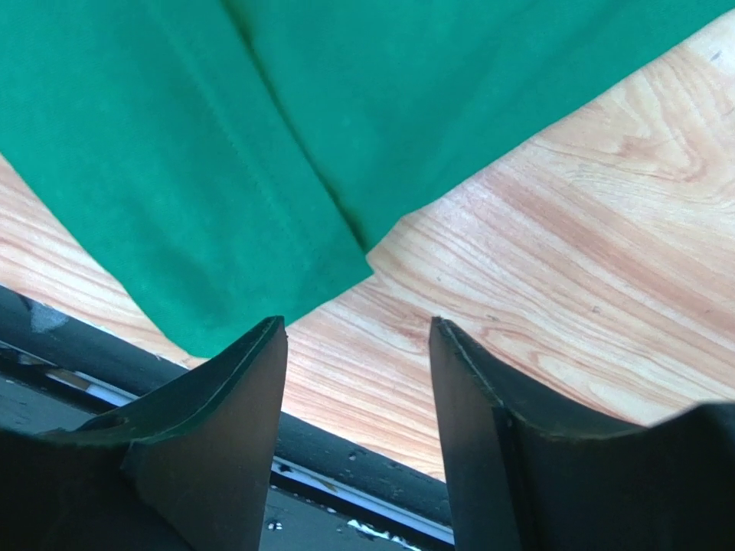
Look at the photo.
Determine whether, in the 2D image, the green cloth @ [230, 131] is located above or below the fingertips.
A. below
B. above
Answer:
B.
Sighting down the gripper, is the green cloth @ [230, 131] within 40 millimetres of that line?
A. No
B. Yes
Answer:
A.
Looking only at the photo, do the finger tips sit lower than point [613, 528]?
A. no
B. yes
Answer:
A.
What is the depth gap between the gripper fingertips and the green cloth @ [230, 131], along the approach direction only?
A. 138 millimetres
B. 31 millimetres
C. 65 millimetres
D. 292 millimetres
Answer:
C.
